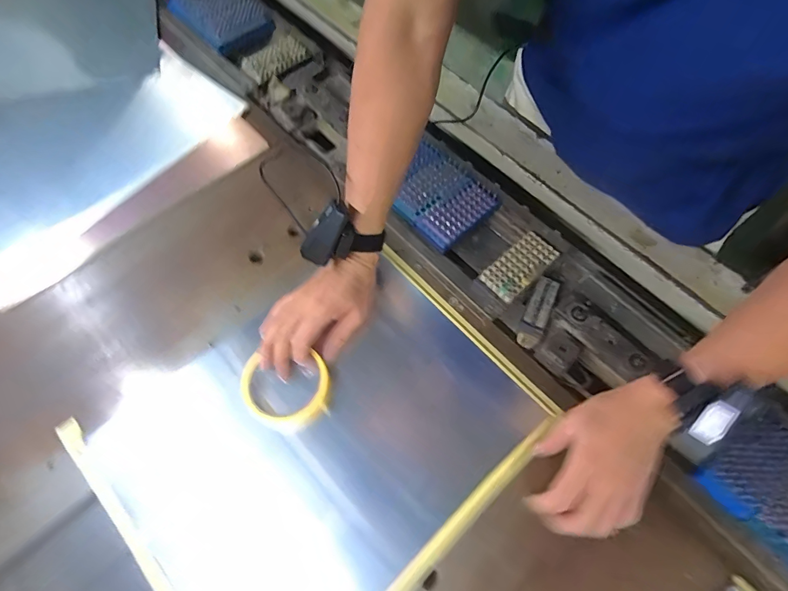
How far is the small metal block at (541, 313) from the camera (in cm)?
55.7
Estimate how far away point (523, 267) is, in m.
0.557
